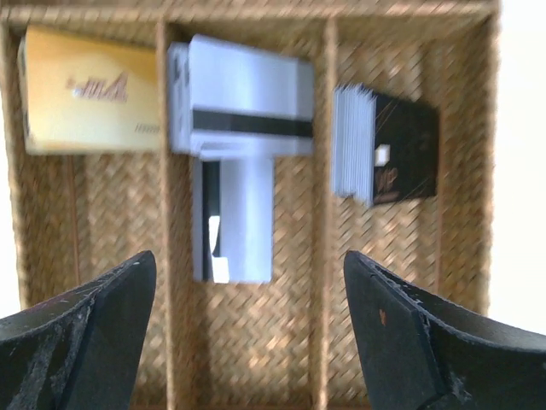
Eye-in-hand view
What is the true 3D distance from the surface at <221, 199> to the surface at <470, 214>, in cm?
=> 15.0cm
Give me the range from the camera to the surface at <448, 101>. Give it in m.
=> 0.237m
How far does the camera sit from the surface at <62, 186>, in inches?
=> 9.2in
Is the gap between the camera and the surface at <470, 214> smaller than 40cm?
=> yes
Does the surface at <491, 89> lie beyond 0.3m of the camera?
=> no
